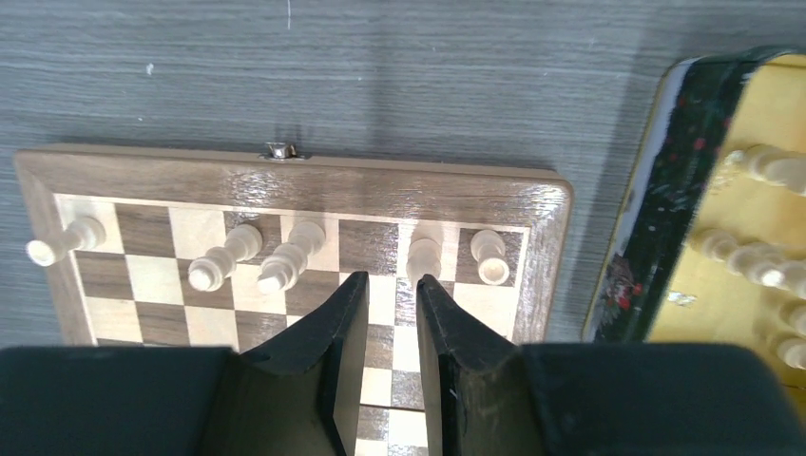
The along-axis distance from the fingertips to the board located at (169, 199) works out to 0.069 metres.
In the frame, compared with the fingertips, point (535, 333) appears lower.
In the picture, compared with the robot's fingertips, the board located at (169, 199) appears higher.
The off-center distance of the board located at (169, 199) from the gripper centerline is 0.116 metres to the left.
